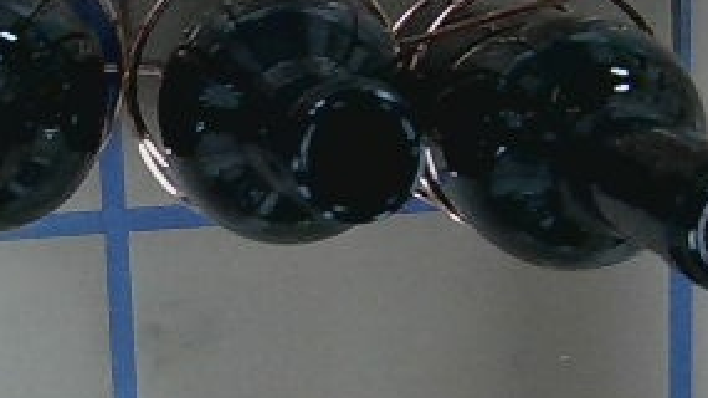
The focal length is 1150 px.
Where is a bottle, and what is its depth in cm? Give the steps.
Pixel: (562, 123)
Edges: (596, 264), (630, 28)
Size in pixels = sqrt((630 - 596)^2 + (264 - 28)^2) = 238 px
True size: about 6.4 cm
Distance = focal length * true size / size in pixels = 1150 * 6.4 / 238 = 30.9 cm
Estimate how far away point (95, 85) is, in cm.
30.7
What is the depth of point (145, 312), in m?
0.48
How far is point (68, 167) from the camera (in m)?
0.30
